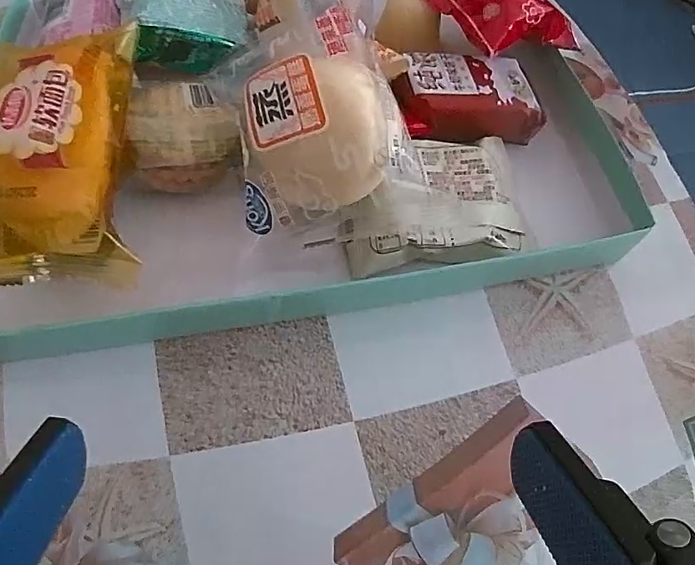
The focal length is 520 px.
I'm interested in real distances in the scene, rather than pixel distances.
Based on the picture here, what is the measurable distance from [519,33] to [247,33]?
133 mm

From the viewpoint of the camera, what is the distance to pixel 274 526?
0.161 meters

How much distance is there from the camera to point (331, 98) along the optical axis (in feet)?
0.529

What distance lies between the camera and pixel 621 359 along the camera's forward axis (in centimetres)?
20.3

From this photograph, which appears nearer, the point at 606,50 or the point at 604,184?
the point at 604,184

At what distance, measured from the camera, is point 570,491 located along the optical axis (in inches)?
3.18

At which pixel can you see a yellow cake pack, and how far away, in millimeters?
(38, 150), 133 millimeters

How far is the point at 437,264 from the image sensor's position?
202 mm

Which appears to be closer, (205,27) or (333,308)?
(333,308)

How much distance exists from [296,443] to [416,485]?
46 mm

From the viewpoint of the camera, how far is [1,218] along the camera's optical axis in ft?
0.440

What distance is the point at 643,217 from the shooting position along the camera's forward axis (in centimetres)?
20.3

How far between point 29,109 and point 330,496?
165mm

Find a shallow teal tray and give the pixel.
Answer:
(285, 307)

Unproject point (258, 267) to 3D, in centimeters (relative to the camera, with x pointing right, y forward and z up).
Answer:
(-3.5, 20.1, 0.6)

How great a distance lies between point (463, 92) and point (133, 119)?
5.62 inches

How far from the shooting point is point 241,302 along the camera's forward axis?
6.53 inches

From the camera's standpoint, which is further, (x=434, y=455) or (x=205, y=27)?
(x=205, y=27)

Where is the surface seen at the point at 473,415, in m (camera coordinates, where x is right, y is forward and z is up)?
(0.048, 0.187, -0.050)
